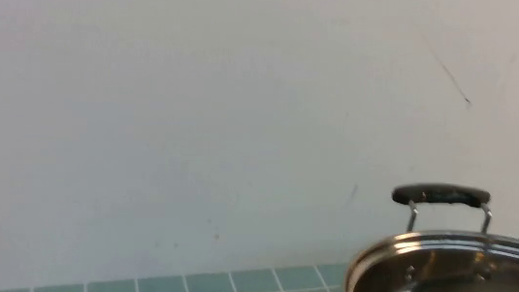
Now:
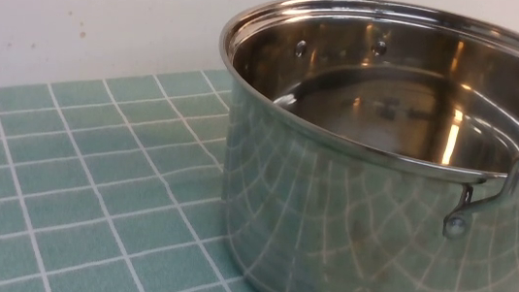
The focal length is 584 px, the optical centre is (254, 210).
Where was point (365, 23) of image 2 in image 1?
[474, 252]
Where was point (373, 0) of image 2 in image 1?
[481, 234]
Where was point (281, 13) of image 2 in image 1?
[393, 246]
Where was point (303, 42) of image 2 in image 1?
[412, 267]
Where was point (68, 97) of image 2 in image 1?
[198, 289]
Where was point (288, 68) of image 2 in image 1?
[397, 289]
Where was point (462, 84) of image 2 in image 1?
out of view
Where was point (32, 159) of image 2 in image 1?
out of view
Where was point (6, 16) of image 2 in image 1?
[158, 221]
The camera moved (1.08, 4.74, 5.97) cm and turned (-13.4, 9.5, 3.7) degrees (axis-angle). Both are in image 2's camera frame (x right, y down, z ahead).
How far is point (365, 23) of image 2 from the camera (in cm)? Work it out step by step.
Same point in image 1: (474, 252)
Lens distortion: small
Without the rotation = (474, 252) rotated by (13.4, -9.5, -3.7) degrees = (369, 105)
Parallax in y = 105 - 23 = 82 px
Pixels from centre = 105 - 210 = -105 px
Depth = (focal length * move down - pixels from centre * move ahead) / parallax = (584 * 4.74 - (-105) * 5.97) / 82 = (2768.16 - (-626.85)) / 82 = 3395.01 / 82 = 41.4 cm
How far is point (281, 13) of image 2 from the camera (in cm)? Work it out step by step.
Same point in image 1: (393, 246)
Lens distortion: small
Without the rotation = (393, 246) rotated by (13.4, -9.5, -3.7) degrees = (292, 103)
Parallax in y = 103 - 13 = 90 px
Pixels from centre = 103 - 210 = -107 px
Depth = (focal length * move down - pixels from centre * move ahead) / parallax = (584 * 4.74 - (-107) * 5.97) / 90 = (2768.16 - (-638.79)) / 90 = 3406.95 / 90 = 37.9 cm
